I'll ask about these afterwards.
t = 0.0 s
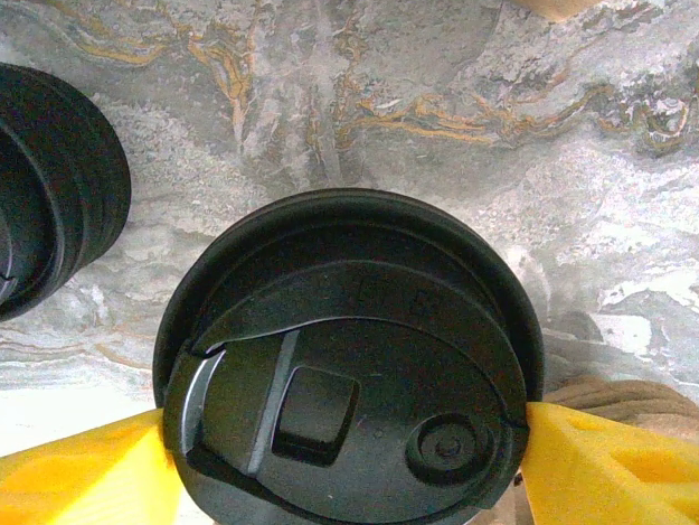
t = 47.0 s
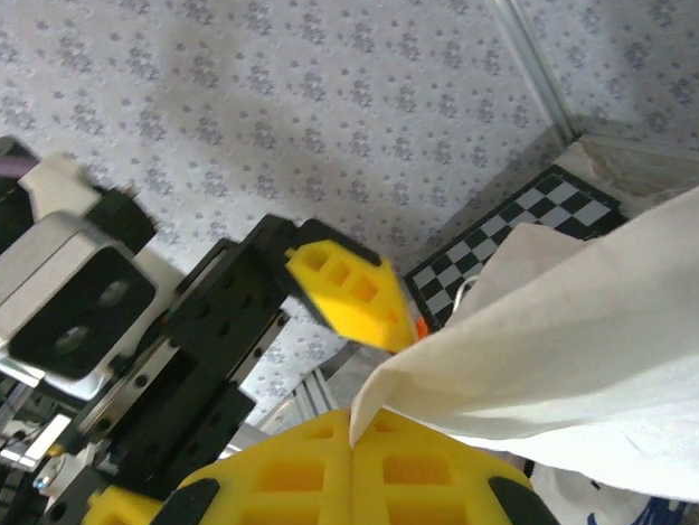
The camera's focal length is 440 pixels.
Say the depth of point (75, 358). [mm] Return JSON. {"estimate_mm": 133}
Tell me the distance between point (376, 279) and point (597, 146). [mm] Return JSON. {"estimate_mm": 837}
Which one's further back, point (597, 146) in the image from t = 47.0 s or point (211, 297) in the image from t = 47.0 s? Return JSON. {"estimate": "point (597, 146) in the image from t = 47.0 s"}
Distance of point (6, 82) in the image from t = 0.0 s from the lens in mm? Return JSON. {"estimate_mm": 148}
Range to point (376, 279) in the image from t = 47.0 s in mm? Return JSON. {"estimate_mm": 177}
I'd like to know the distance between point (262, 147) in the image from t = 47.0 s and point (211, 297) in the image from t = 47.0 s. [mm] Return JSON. {"estimate_mm": 602}
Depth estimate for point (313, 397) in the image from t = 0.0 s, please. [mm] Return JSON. {"estimate_mm": 87}
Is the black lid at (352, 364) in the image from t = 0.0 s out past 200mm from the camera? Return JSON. {"estimate": false}
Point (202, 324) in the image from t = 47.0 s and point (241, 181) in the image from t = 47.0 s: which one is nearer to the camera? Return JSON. {"estimate": "point (202, 324) in the image from t = 47.0 s"}
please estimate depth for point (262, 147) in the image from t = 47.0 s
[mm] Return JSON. {"estimate_mm": 737}
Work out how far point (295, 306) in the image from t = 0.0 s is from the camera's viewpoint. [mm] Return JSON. {"estimate_mm": 80}
